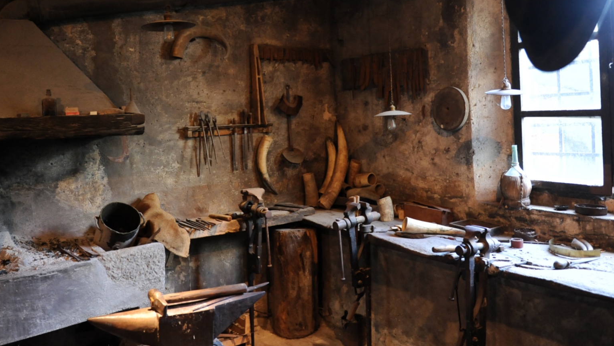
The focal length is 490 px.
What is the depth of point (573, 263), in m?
3.361
